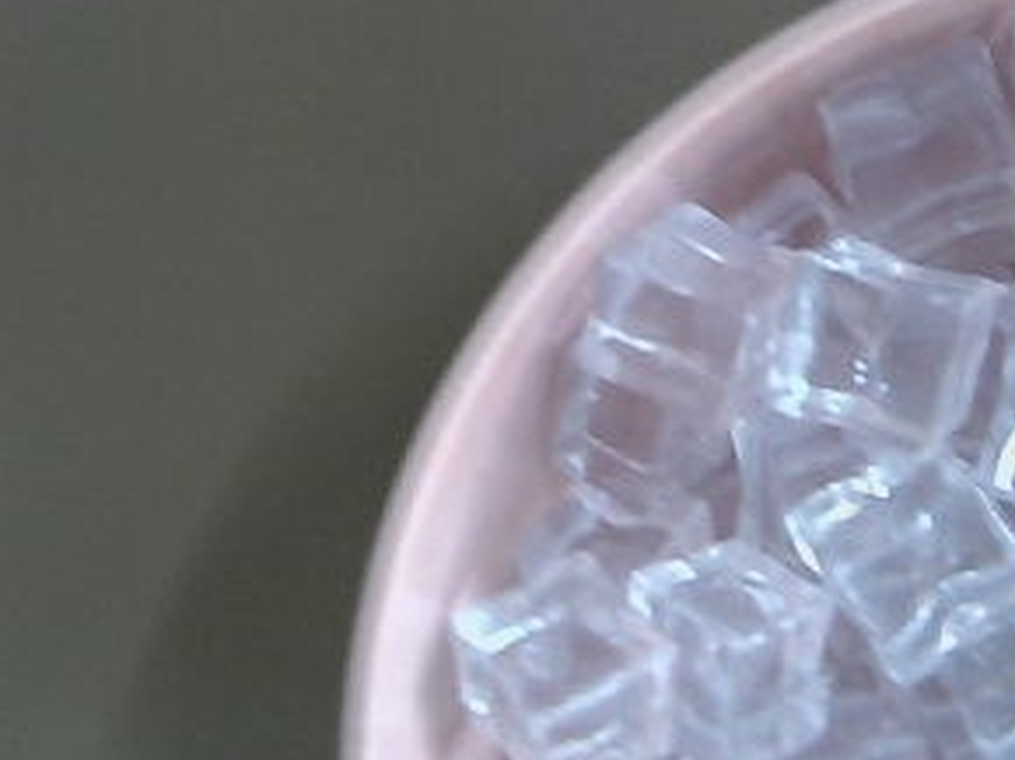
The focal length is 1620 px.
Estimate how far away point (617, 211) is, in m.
0.202
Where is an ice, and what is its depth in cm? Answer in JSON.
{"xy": [565, 677], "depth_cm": 20.6}
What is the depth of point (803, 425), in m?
0.208
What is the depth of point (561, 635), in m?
0.206
